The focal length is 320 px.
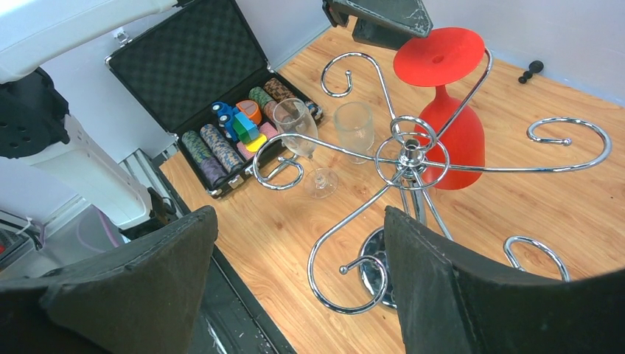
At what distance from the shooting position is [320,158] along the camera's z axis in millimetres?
663

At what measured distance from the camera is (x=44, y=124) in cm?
31.7

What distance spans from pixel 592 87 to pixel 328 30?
606 millimetres

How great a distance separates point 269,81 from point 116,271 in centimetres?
73.7

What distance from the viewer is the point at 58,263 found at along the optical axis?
26.88 inches

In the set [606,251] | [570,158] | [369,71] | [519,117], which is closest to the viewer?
[606,251]

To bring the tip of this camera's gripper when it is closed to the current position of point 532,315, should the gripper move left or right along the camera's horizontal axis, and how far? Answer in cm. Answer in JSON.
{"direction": "right", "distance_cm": 4.2}

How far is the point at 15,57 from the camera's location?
0.27 meters

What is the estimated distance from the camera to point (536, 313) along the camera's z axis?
49mm

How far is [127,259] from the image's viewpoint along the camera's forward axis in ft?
0.28

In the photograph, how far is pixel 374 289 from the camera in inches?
19.42

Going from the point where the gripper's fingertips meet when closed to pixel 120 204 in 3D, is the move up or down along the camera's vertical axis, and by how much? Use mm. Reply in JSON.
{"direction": "down", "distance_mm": 25}

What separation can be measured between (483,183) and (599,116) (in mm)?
251

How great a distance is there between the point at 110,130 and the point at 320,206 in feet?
1.75

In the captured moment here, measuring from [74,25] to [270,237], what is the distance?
42.8 cm

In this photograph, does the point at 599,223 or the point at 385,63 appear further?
the point at 385,63

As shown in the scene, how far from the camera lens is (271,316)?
525 mm

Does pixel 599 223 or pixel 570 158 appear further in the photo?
pixel 570 158

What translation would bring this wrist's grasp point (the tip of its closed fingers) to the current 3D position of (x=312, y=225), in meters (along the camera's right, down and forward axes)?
(0.013, 0.076, 0.442)

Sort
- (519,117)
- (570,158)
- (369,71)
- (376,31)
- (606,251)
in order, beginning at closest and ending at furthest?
(376,31), (606,251), (570,158), (519,117), (369,71)

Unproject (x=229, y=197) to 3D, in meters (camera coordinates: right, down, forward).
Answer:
(-0.168, 0.047, 0.668)

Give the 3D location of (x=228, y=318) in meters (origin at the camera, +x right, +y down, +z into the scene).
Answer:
(-0.139, 0.246, 0.539)

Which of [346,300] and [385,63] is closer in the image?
[346,300]

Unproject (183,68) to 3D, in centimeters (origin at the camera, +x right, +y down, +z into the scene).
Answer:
(-28.2, -23.7, 70.4)

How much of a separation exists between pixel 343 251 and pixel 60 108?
448 millimetres

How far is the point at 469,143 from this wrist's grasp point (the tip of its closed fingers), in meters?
0.26

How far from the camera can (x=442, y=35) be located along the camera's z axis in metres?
0.29
